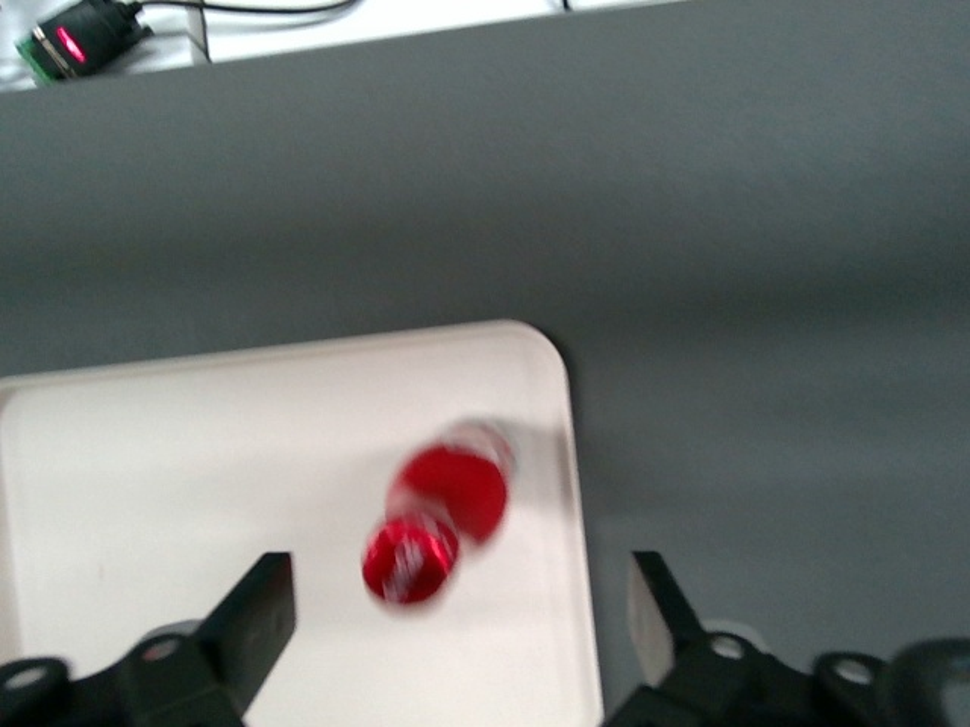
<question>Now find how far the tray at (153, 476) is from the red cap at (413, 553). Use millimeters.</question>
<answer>270 millimeters</answer>
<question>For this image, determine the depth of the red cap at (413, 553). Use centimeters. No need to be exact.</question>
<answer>17 centimeters</answer>
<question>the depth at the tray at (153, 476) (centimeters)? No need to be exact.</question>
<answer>37 centimeters</answer>
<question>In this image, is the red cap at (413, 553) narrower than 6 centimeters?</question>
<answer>yep</answer>
